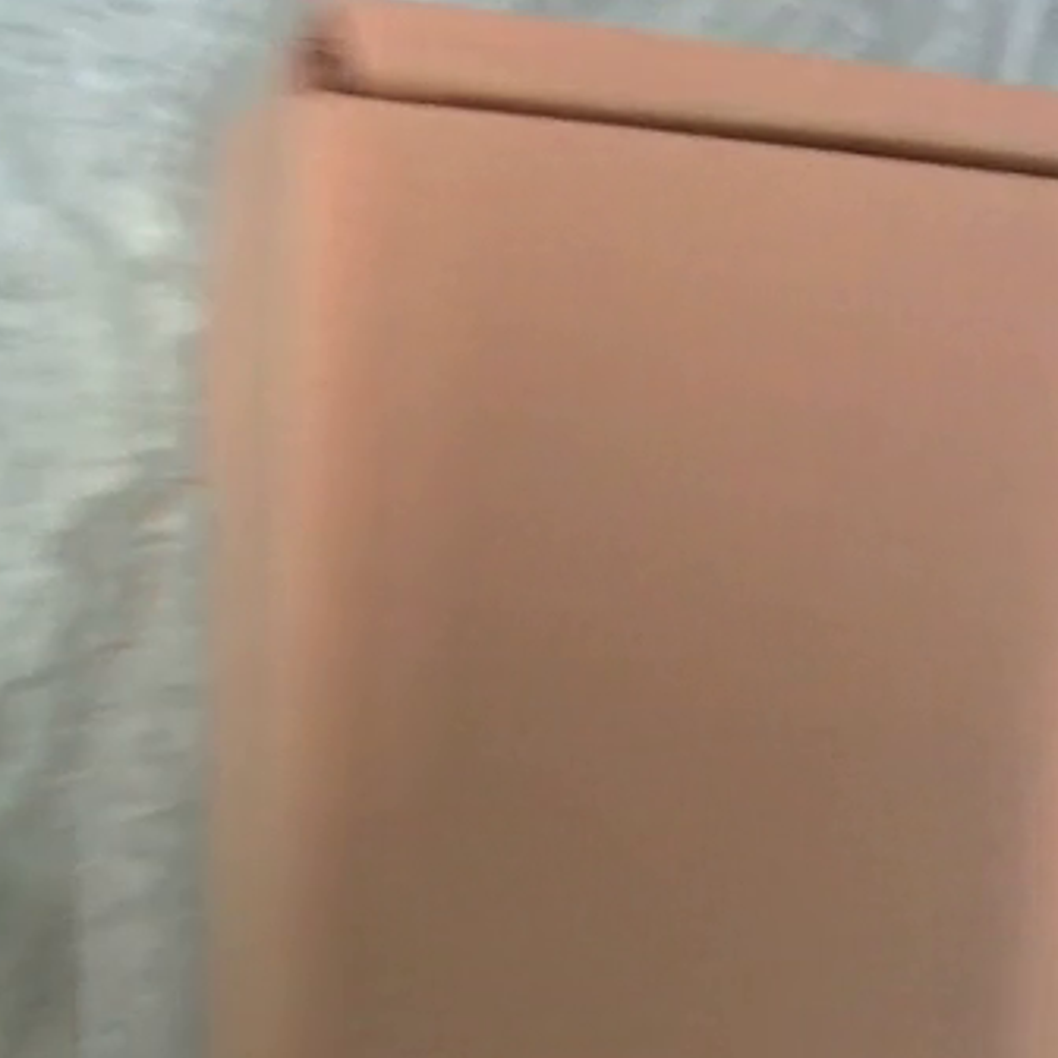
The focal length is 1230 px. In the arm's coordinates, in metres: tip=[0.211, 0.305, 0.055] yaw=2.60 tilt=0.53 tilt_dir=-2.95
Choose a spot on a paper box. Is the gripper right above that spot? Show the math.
Paper box: pixel (782, 665)
Where the gripper would land: (545, 971)
Offset right in the picture: about 0.019 m
Offset up in the picture: about 0.022 m
Picture right, in the arm's axes = (cos(yaw), sin(yaw)) = (cos(2.60), sin(2.60)) = (-0.857, 0.516)
Picture up, in the arm's axes = (-sin(yaw), cos(yaw)) = (-0.516, -0.857)
Move = offset right * picture right + offset up * picture up = 0.019 * (-0.857, 0.516) + 0.022 * (-0.516, -0.857) = (-0.028, -0.009) m
Goal = tip + move = (0.211, 0.305) + (-0.028, -0.009) = (0.183, 0.296) m
Distance to move = sqrt((-0.028)^2 + (-0.009)^2) = 0.029 m
Lined up (within 0.02 m)? 0.029 >= 0.02, so no
